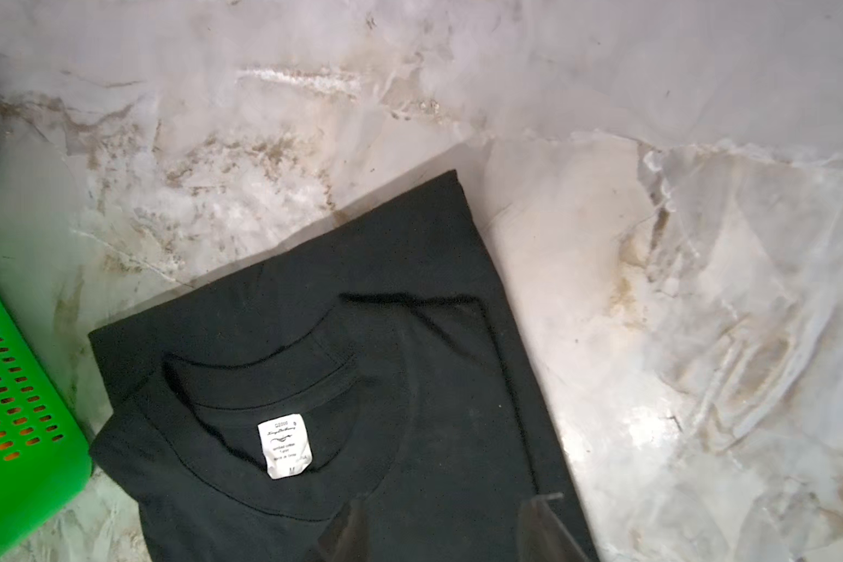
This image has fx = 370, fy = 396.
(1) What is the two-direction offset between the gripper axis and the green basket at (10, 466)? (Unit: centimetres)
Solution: It's 27.2 cm to the left and 9.5 cm down in the gripper's frame.
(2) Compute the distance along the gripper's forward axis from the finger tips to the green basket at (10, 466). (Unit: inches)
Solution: Approx. 3.9 in.
